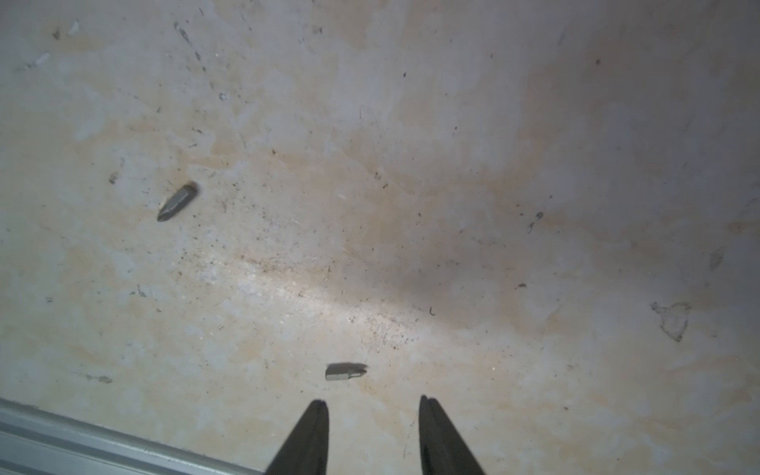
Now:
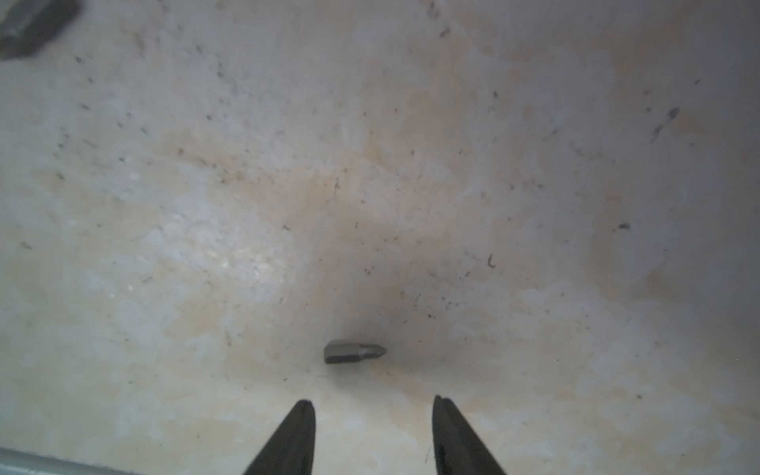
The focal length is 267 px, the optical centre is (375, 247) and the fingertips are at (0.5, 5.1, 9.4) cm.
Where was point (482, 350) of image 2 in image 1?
[434, 371]
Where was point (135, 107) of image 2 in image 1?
[220, 236]
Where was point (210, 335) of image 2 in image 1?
[255, 361]
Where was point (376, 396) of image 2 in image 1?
[363, 404]
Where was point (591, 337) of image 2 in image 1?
[515, 362]
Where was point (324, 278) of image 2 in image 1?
[324, 324]
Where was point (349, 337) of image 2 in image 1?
[342, 362]
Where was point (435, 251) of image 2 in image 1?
[393, 305]
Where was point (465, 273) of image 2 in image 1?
[415, 319]
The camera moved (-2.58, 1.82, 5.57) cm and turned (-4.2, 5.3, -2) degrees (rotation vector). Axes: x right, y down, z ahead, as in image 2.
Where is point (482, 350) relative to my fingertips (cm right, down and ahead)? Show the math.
Same point in image 1: (434, 371)
Lens distortion: small
Corrected for the turn = (434, 371) rotated by (4.2, -5.3, 2) degrees = (403, 348)
Disparity in x = 403 - 482 = -79 px
Pixels from centre = 403 - 375 = 28 px
Depth = (focal length × move right - pixels from centre × move ahead) / disparity = (267 × (-2.58) - 28 × 5.57) / (-79) = (-688.86 - 155.96) / (-79) = -844.82 / (-79) = 10.7 cm
Right of the camera ≈ 4.3 cm
Down from the camera ≈ 3.8 cm
Offset = (right, down, depth) - fingertips = (4.3, 3.8, 10.7) - (0.5, 5.1, 9.4) = (3.8, -1.3, 1.3) cm
Would closing now pinch that exact spot? no
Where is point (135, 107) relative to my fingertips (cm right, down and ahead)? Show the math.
Same point in image 1: (220, 236)
Lens distortion: small, but non-square pixels can throw off triangulation
Depth ≈ 7.5 cm
Right of the camera ≈ -6.8 cm
Down from the camera ≈ -3.7 cm
Offset = (right, down, depth) - fingertips = (-6.8, -3.7, 7.5) - (0.5, 5.1, 9.4) = (-7.3, -8.8, -1.9) cm
Would closing now pinch that exact spot? no
